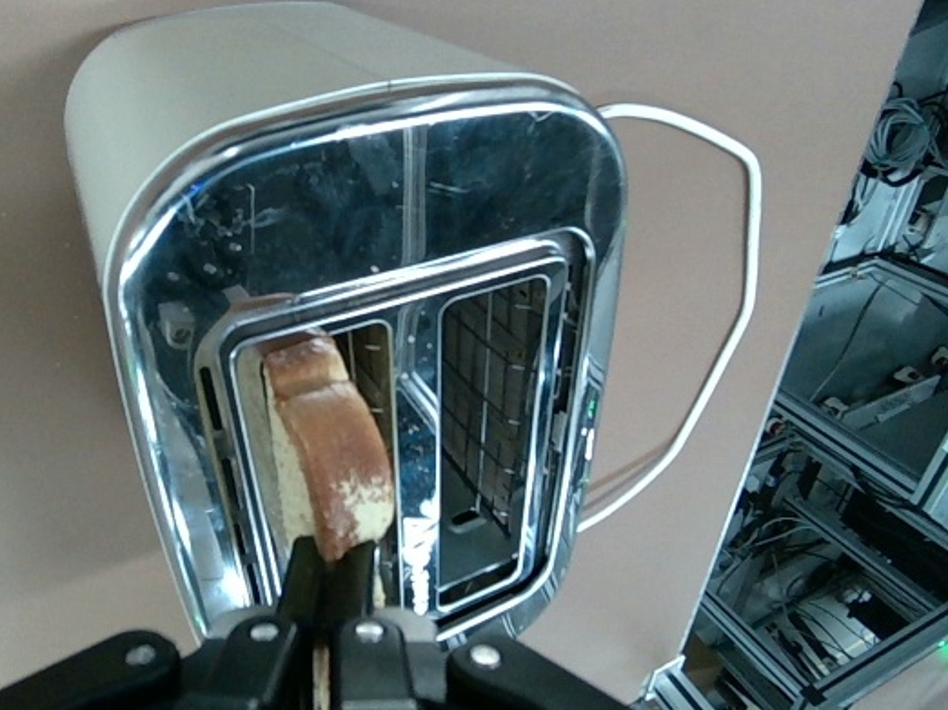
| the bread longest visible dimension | 54 millimetres |
